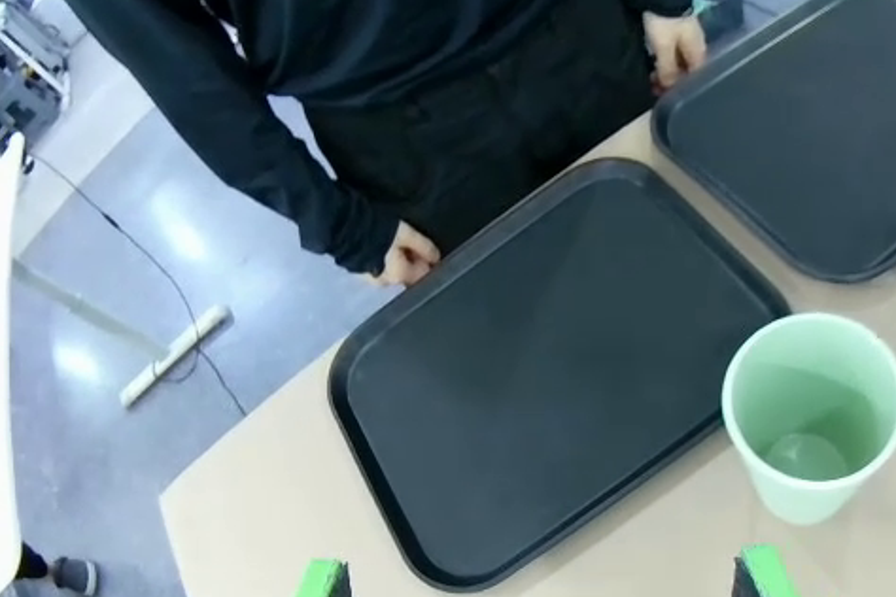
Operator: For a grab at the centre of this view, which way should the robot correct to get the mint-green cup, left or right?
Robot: right
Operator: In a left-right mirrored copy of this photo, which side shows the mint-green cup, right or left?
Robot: left
